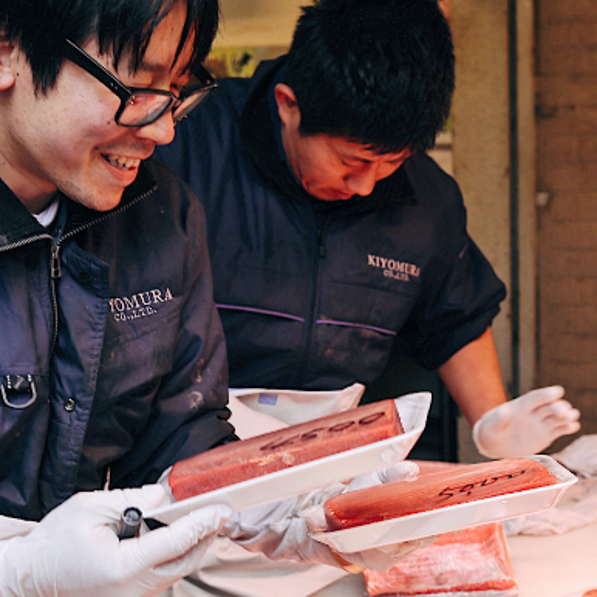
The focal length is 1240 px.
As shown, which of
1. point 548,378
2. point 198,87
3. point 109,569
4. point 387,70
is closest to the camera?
point 109,569

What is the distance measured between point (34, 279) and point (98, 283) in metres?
0.10

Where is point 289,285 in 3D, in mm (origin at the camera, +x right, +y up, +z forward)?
(-18, 29, 2744)

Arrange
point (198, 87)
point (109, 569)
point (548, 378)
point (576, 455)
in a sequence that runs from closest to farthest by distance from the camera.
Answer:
point (109, 569)
point (198, 87)
point (576, 455)
point (548, 378)

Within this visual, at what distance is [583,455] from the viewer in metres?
3.00

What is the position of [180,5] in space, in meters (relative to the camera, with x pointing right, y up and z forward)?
(-0.16, 0.40, 1.74)

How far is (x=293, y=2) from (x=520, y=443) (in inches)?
145

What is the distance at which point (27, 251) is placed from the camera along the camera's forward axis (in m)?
1.82

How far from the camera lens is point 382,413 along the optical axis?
4.92ft

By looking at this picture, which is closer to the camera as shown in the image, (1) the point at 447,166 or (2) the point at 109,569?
(2) the point at 109,569

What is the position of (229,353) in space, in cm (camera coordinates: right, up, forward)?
(-15, -12, 277)

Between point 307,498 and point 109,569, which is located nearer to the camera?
point 109,569

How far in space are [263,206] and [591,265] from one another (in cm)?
277

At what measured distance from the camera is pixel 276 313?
8.99ft

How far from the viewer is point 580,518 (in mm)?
2593

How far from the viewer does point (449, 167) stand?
17.6 feet

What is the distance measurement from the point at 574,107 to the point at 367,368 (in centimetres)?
268

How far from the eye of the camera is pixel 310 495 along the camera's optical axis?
78.5 inches

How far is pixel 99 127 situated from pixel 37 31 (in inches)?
5.7

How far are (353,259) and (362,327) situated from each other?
0.52ft

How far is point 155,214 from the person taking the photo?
81.7 inches

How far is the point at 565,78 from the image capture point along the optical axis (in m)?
5.18

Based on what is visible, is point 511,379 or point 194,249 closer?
point 194,249
